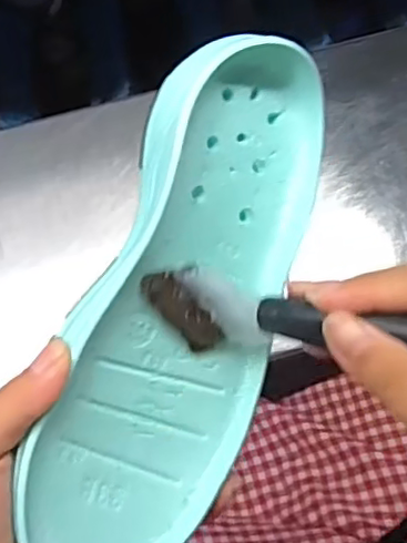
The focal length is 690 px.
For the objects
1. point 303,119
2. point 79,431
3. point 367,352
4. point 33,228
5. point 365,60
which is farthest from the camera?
point 365,60

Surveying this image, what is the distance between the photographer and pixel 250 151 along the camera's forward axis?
12.15 inches

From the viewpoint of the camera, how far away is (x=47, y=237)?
53.8 cm

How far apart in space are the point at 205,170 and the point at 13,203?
29.7 cm

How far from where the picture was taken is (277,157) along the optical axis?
31.3cm

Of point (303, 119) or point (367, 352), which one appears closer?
point (367, 352)

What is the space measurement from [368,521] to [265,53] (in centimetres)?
32.7

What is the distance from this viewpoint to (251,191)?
30.9cm

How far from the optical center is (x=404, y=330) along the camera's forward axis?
240mm

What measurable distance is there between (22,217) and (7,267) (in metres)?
0.041

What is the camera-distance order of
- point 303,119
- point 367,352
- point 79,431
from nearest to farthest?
point 367,352 → point 79,431 → point 303,119

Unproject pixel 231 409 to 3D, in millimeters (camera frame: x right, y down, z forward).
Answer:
(11, 57, 305)

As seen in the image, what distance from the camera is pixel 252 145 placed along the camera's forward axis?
12.16 inches

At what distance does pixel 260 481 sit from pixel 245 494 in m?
0.014

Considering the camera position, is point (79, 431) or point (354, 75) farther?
point (354, 75)

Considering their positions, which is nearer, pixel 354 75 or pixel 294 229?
pixel 294 229

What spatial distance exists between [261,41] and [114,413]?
16.6 centimetres

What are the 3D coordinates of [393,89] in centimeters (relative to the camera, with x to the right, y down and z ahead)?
(16.3, -15.7, 58.6)

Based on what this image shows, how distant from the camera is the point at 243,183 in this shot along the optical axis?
30.7 centimetres

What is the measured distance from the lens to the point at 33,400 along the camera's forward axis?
25.6 centimetres

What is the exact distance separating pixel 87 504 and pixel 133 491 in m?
0.019

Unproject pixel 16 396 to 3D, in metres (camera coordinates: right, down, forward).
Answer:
(-0.068, 0.044, 0.255)

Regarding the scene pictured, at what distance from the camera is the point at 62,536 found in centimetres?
27.0
